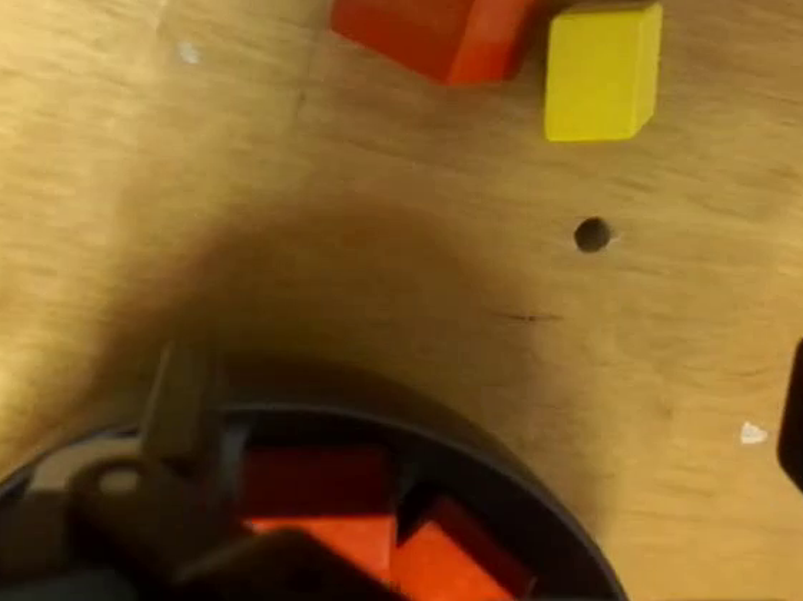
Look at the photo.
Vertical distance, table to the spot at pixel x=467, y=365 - 0 inches
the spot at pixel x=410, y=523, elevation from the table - 1 inch
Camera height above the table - 10 inches
